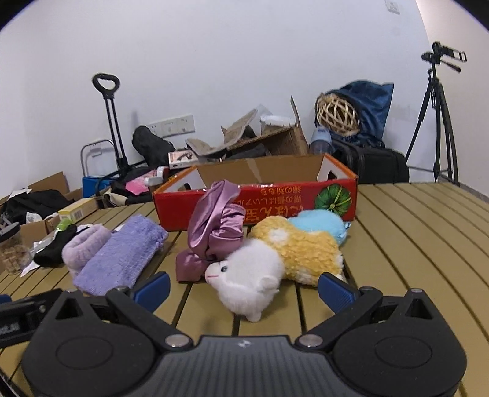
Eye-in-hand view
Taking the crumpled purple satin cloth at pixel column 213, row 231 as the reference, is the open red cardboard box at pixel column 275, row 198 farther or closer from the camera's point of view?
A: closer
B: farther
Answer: B
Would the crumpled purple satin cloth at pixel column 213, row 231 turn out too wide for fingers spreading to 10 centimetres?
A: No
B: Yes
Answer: A
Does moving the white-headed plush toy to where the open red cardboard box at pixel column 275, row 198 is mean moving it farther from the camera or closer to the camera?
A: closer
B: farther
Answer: B
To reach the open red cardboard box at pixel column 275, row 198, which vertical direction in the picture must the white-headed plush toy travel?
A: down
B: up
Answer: B
